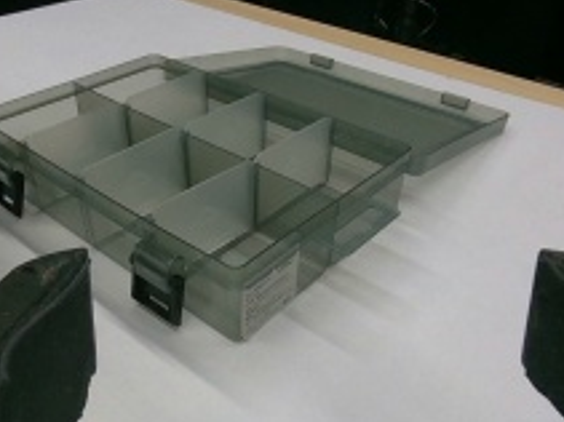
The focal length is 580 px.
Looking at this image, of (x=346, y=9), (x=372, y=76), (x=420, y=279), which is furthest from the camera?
(x=346, y=9)

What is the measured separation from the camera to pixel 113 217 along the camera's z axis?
0.242 m

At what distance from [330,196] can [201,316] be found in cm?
7.5

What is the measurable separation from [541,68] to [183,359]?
1.701 m

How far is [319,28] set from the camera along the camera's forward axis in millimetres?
594

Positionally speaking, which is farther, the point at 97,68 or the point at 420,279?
the point at 97,68

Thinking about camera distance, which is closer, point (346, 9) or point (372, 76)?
point (372, 76)

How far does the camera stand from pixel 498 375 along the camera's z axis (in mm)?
222

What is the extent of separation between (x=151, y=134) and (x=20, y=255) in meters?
0.093

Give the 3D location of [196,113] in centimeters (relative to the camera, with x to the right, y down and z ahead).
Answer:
(-5.4, -6.0, 36.3)

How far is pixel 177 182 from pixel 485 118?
0.707 feet

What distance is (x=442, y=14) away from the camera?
1753 mm

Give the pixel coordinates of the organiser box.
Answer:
(201, 177)

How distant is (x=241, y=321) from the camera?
0.222 metres

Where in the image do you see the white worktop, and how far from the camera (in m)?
(439, 367), 0.224 m

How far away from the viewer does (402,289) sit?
26.1cm

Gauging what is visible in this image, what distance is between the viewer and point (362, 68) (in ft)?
1.615

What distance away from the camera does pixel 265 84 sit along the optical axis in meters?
0.444

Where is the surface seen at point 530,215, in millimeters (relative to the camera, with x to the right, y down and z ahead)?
(131, 2, 314)
